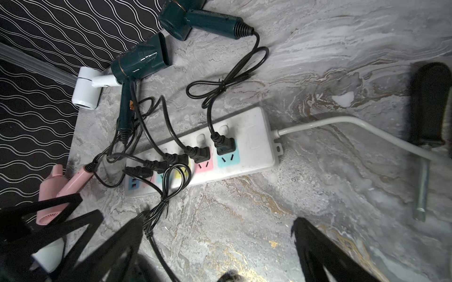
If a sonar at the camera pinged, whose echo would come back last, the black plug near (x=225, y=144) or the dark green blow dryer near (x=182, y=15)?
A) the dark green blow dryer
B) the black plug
A
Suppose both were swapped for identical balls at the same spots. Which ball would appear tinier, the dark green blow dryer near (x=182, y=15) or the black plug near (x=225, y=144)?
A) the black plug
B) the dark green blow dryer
B
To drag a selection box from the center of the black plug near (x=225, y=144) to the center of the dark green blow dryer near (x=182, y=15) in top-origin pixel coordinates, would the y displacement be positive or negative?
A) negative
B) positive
A
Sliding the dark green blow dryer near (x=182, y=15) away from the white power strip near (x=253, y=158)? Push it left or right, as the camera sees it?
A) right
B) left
B
